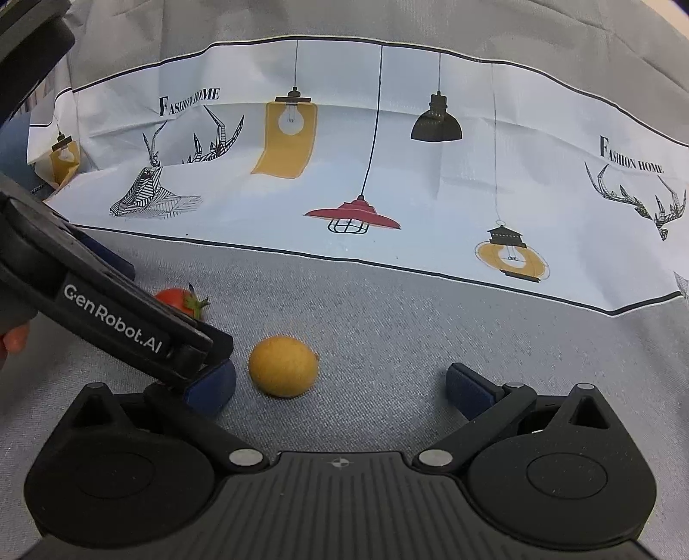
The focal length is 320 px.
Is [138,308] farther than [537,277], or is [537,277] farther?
[537,277]

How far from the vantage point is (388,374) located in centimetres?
15.1

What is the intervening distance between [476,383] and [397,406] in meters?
0.044

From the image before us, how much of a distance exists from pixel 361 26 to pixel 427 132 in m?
0.154

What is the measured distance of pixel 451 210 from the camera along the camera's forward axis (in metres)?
0.283

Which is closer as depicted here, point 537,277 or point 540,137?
point 537,277

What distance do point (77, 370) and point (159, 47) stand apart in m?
0.433

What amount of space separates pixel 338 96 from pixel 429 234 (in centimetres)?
20.2

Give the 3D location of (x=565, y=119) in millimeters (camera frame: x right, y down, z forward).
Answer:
(274, -210, 286)

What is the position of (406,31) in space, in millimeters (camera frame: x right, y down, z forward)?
(75, -301, 281)

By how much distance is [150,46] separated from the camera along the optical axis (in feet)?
0.977

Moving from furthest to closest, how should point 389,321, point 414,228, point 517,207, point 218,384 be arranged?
point 517,207 → point 414,228 → point 389,321 → point 218,384

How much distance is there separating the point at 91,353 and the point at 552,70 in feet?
1.756

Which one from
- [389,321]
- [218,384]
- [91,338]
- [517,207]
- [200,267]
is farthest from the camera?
[517,207]

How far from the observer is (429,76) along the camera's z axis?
300 mm

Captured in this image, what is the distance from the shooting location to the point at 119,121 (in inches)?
13.84

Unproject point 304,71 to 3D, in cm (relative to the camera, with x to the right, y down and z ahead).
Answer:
(-4.4, -25.3, 31.0)

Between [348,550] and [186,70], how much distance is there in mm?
480

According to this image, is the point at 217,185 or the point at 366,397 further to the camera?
the point at 217,185

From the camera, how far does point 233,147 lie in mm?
347

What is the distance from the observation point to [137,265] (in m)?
0.213

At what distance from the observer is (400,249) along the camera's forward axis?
23.6cm

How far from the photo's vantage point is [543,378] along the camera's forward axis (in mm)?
145
